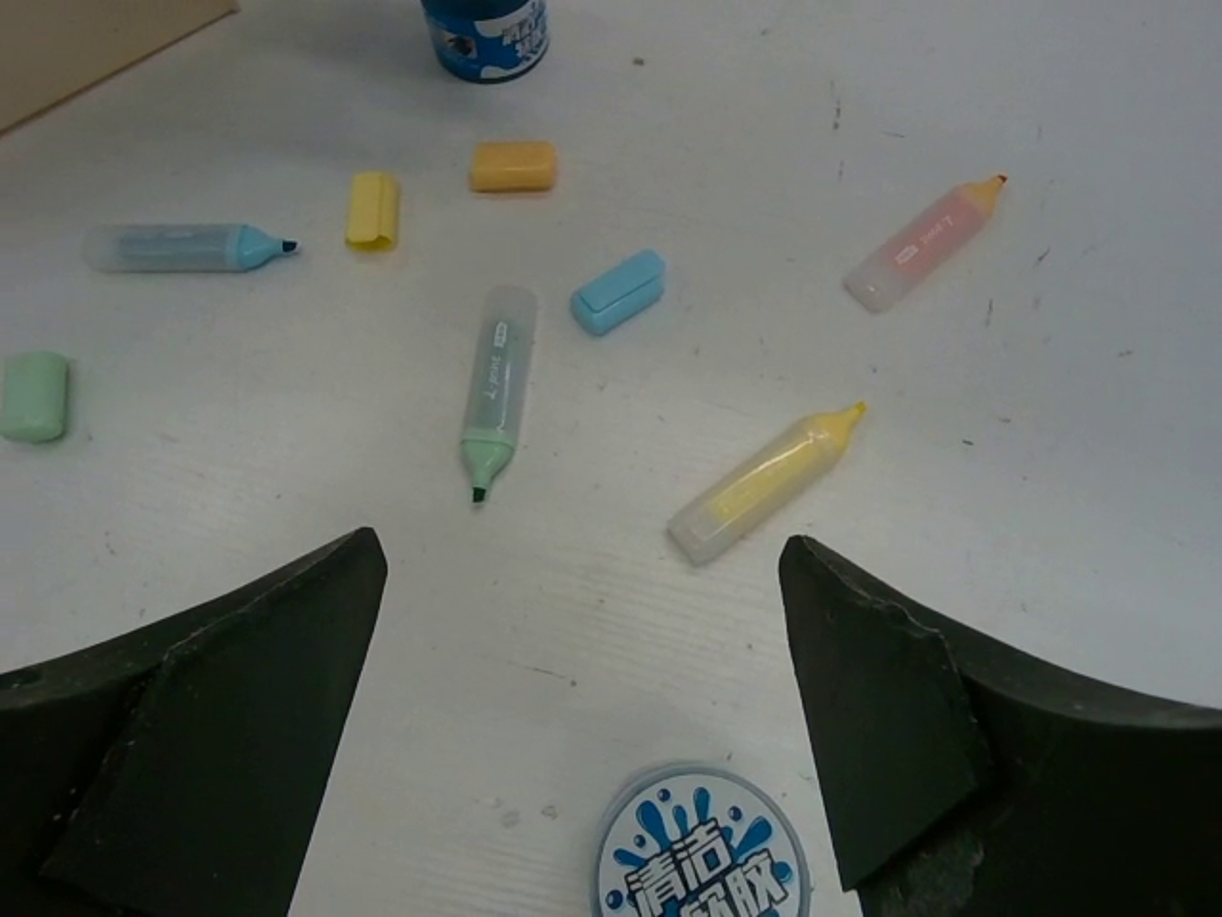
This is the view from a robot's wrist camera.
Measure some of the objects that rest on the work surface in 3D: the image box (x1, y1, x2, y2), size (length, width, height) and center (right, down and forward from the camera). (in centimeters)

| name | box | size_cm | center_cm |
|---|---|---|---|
| blue container | [571, 248, 664, 336] | [4.6, 2.2, 1.6] | [0.5, -7.5, 35.1] |
| yellow marker cap | [346, 172, 401, 252] | [4.1, 2.3, 1.6] | [-11.6, -11.8, 36.9] |
| yellow marker | [470, 141, 558, 193] | [4.3, 1.9, 1.7] | [-4.8, -14.3, 37.7] |

